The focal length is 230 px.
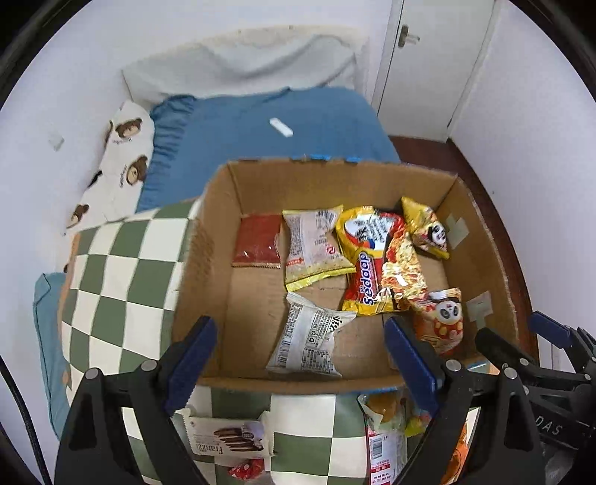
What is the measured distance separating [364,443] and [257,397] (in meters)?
0.144

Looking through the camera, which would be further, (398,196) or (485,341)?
(398,196)

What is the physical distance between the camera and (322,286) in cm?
28.7

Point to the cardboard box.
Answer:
(298, 386)

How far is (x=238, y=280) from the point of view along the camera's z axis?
0.286m

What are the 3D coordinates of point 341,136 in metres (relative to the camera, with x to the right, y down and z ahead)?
(0.190, -0.515, 0.920)

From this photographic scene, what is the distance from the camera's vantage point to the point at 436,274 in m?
0.289

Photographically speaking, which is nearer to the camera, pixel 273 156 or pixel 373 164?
pixel 373 164

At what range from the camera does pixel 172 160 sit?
861 millimetres

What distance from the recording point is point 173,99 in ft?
3.313

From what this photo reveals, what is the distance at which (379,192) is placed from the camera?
294 millimetres

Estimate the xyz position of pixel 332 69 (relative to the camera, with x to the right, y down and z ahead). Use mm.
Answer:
(204, -1079, 1032)

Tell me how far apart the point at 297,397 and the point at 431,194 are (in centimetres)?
32.4

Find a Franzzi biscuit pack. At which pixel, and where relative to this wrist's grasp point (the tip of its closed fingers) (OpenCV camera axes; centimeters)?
(227,440), offset (-8.4, 18.8, 6.3)

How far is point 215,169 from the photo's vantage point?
32.99 inches

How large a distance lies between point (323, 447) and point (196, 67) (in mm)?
1597

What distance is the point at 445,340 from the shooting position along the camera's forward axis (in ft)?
0.671

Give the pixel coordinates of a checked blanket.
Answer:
[111,268]

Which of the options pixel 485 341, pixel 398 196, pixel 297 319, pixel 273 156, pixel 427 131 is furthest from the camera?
pixel 427 131

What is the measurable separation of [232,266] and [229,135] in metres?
0.878
